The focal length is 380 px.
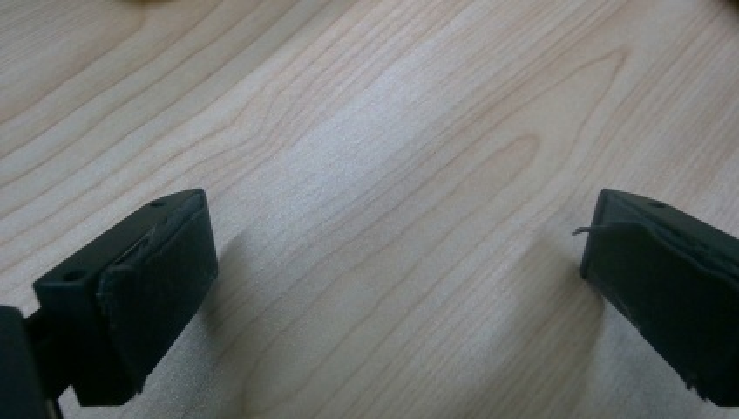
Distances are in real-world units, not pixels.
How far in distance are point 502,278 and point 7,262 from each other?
0.127 metres

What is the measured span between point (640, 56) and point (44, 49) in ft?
0.643

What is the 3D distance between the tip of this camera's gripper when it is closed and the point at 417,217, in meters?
0.010

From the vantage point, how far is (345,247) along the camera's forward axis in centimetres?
9.9

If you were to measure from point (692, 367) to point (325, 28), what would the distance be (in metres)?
0.128

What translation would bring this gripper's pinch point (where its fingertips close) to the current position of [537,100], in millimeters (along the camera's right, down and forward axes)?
(42, -36, 5)

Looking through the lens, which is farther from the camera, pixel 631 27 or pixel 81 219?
pixel 631 27

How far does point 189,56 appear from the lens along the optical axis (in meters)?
0.123

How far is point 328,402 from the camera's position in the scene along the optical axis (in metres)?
0.085

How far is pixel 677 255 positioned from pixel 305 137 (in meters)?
0.090

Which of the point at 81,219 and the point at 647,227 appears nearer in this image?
the point at 647,227

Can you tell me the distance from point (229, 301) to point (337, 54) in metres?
0.082

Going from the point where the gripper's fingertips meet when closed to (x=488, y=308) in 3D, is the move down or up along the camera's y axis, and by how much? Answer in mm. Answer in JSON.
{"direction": "down", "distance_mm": 22}

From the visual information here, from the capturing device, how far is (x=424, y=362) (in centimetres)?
8.8

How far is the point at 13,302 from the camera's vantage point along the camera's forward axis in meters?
0.093

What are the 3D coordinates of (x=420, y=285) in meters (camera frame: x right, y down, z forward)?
(0.013, 0.019, 0.095)

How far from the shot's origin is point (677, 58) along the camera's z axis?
0.123 metres

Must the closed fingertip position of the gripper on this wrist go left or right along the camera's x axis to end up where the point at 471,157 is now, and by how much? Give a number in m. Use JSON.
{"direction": "right", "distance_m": 0.019}

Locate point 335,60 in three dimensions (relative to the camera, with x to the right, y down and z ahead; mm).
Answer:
(-11, -48, 122)

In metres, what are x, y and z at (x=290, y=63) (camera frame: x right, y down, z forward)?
(-0.026, -0.047, 0.122)

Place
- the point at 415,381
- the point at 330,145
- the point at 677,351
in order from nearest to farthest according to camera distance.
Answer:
the point at 677,351 < the point at 415,381 < the point at 330,145

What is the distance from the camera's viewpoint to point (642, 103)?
116 millimetres

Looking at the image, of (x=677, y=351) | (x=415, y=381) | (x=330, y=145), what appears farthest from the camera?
(x=330, y=145)

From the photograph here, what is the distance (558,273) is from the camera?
9.6 cm

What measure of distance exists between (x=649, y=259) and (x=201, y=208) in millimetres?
88

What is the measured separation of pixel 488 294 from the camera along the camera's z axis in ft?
0.309

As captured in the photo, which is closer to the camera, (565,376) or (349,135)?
(565,376)
